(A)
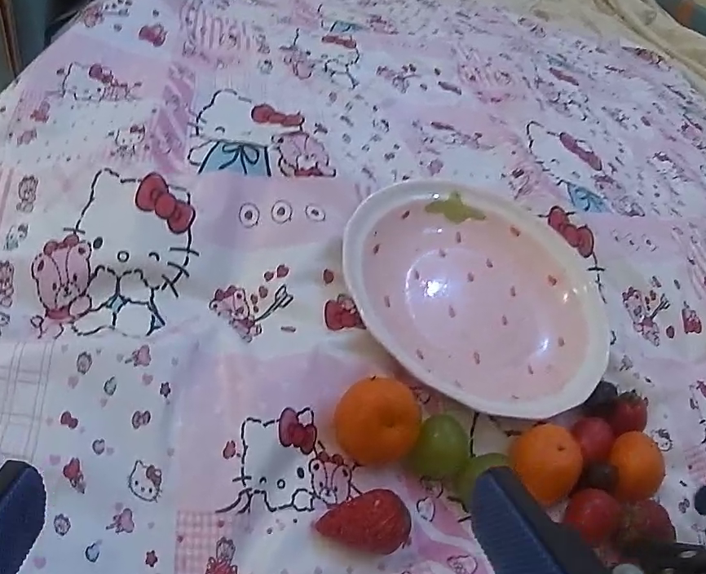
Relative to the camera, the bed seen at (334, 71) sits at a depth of 501 mm.
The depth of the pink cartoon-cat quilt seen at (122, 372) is 223 mm.
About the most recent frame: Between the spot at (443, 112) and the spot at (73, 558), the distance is 491 mm.
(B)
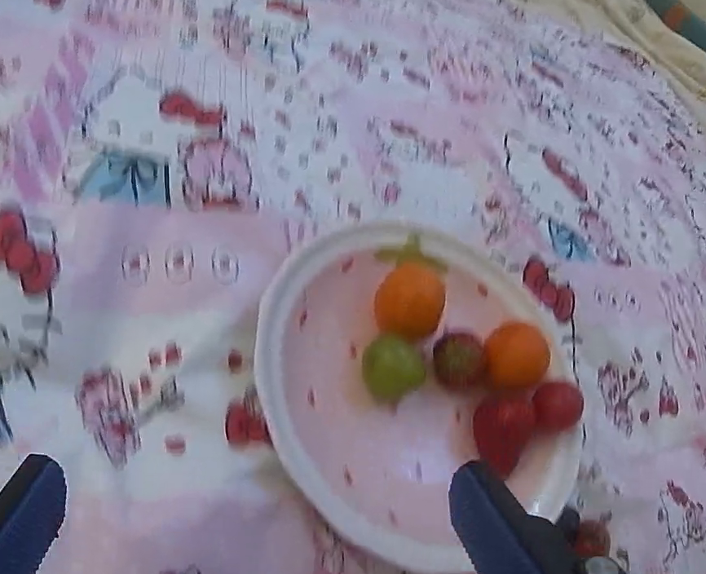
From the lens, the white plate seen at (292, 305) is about 247 mm away.
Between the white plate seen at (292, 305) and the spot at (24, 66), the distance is 229 mm.
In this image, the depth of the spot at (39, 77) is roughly 247 mm.
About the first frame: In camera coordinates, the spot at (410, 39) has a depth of 601 mm.
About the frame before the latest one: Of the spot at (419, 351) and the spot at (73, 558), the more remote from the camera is the spot at (419, 351).
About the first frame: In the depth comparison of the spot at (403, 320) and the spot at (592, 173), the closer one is the spot at (403, 320).
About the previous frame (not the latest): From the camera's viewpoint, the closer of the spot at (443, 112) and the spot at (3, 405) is the spot at (3, 405).
